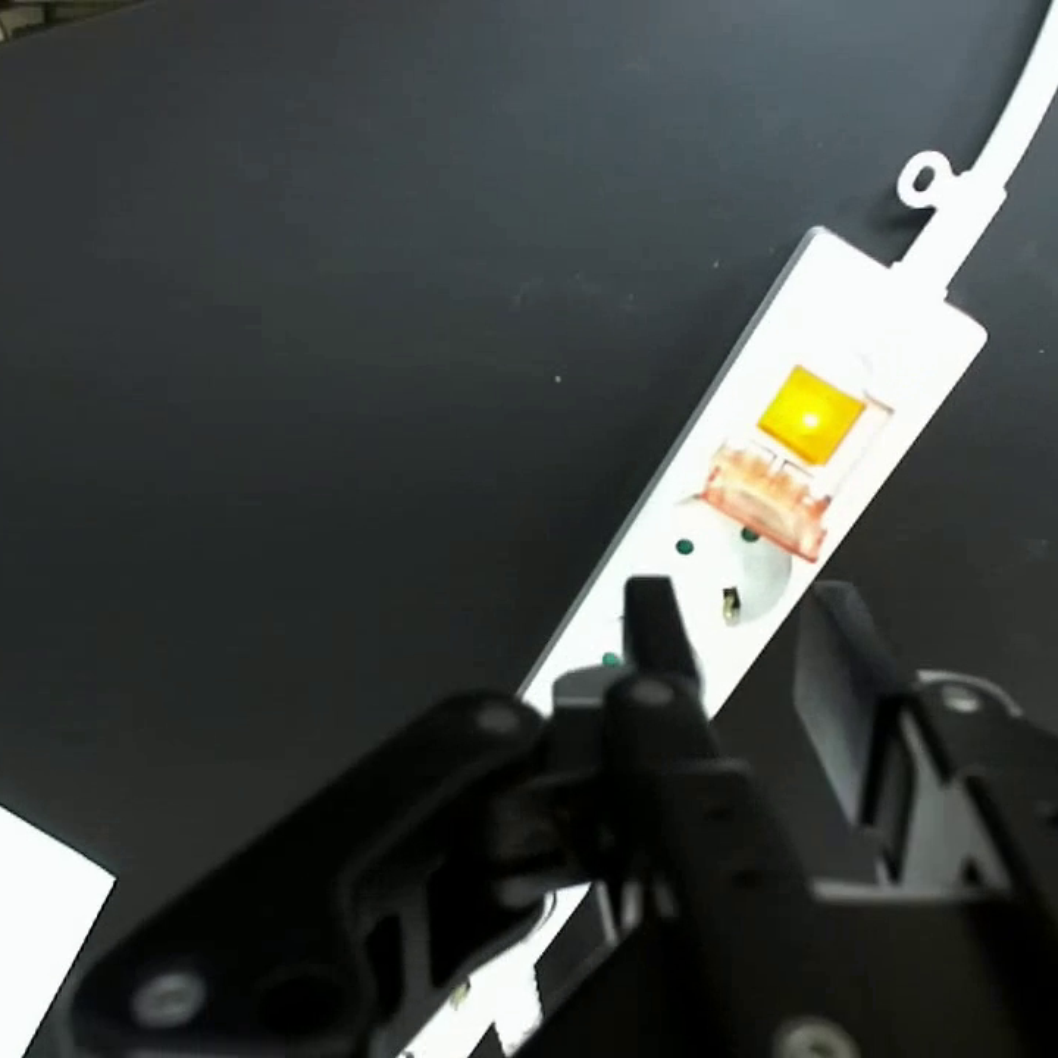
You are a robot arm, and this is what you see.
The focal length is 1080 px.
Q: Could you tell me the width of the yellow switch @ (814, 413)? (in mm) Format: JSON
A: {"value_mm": 21}
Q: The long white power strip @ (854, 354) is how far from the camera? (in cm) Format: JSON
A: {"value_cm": 27.4}
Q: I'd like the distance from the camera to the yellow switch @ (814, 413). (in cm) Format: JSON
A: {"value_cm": 28.0}
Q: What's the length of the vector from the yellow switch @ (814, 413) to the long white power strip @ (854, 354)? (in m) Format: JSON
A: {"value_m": 0.018}
